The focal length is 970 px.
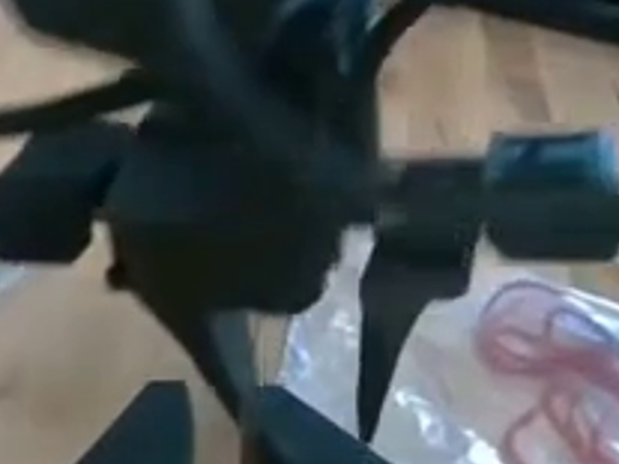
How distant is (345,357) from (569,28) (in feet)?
1.360

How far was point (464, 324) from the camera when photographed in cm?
42.6

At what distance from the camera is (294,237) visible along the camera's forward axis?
227 mm

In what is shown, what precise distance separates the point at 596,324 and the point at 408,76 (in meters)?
0.212

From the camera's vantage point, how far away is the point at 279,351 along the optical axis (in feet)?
1.239

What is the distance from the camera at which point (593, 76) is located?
67.0 centimetres

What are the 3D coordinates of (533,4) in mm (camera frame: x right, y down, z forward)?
(150, -156, 712)

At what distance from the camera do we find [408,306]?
11.14 inches

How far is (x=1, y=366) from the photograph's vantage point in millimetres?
331

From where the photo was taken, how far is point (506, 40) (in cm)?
68.3

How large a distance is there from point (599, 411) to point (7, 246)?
0.244 m

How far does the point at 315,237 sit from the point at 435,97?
37.7cm

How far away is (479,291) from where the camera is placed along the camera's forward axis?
44.6cm

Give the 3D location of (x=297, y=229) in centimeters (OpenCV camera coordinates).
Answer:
(-0.4, -0.1, 22.6)

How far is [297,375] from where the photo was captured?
1.211ft

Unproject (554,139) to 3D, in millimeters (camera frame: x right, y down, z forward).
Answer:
(65, -25, 283)
